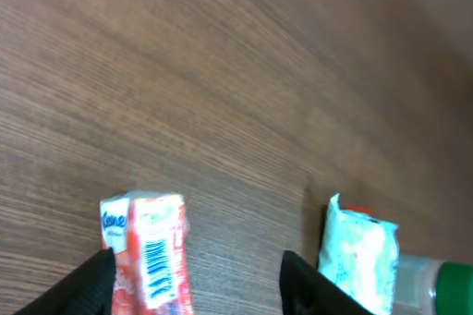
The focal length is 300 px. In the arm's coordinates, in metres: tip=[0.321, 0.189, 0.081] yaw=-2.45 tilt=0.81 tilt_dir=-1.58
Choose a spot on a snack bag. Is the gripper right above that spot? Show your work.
Snack bag: pixel (143, 235)
Where the gripper would land: (144, 248)
Offset right in the picture ≈ -0.001 m
Offset up in the picture ≈ 0.006 m
Picture right, in the arm's axes = (cos(yaw), sin(yaw)) = (cos(-2.45), sin(-2.45)) = (-0.770, -0.638)
Picture up, in the arm's axes = (-sin(yaw), cos(yaw)) = (0.638, -0.770)
Move = offset right · picture right + offset up · picture up = -0.001 · (-0.770, -0.638) + 0.006 · (0.638, -0.770) = (0.005, -0.004) m
Goal = tip + move = (0.321, 0.189) + (0.005, -0.004) = (0.326, 0.185) m
Distance to move = √(0.005² + (-0.004)²) = 0.006 m
Lined up (within 0.02 m)? 0.006 < 0.02, so yes
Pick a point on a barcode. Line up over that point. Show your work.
Barcode: pixel (160, 293)
Where the gripper would land: (144, 248)
Offset right in the picture ≈ 0.007 m
Offset up in the picture ≈ -0.019 m
Picture right, in the arm's axes = (cos(yaw), sin(yaw)) = (cos(-2.45), sin(-2.45)) = (-0.770, -0.638)
Picture up, in the arm's axes = (-sin(yaw), cos(yaw)) = (0.638, -0.770)
Move = offset right · picture right + offset up · picture up = 0.007 · (-0.770, -0.638) + (-0.019) · (0.638, -0.770) = (-0.018, 0.010) m
Goal = tip + move = (0.321, 0.189) + (-0.018, 0.010) = (0.303, 0.199) m
Distance to move = √((-0.018)² + 0.010²) = 0.021 m
Already lined up (within 0.02 m)? 0.021 ≥ 0.02, so no
